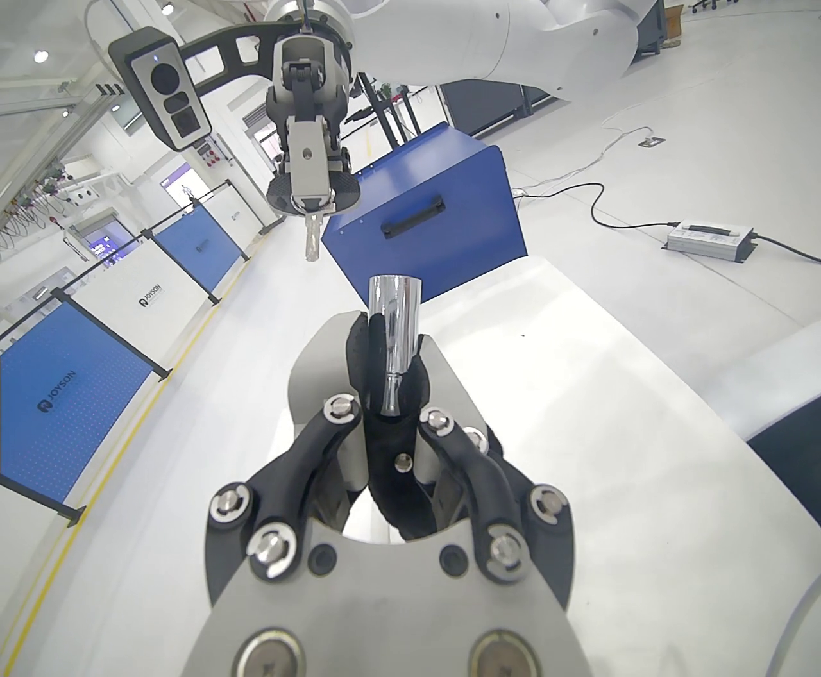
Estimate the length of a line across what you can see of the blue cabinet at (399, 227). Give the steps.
True size: about 40.1 cm
Opposite edges: (334, 257), (507, 178)
Size in the image = sqrt((507 - 334)^2 + (257 - 178)^2) = 190 px
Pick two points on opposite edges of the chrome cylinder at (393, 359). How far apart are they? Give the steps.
True size: about 5.0 cm
Opposite edges: (392, 414), (395, 274)
Size in the image = sqrt((395 - 392)^2 + (414 - 274)^2) = 140 px
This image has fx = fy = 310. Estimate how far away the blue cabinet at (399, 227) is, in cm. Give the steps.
Depth = focal length * true size / size in the image = 310 * 40.1 / 190 = 65.4 cm
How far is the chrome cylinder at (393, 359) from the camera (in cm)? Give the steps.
Depth = focal length * true size / size in the image = 310 * 5.0 / 140 = 11.1 cm
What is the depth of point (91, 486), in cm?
220.2
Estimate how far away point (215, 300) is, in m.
4.268
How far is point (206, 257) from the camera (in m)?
4.419
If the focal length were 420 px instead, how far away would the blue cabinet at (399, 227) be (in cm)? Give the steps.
Depth = focal length * true size / size in the image = 420 * 40.1 / 190 = 88.6 cm
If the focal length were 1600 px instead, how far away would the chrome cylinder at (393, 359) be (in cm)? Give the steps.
Depth = focal length * true size / size in the image = 1600 * 5.0 / 140 = 57.1 cm
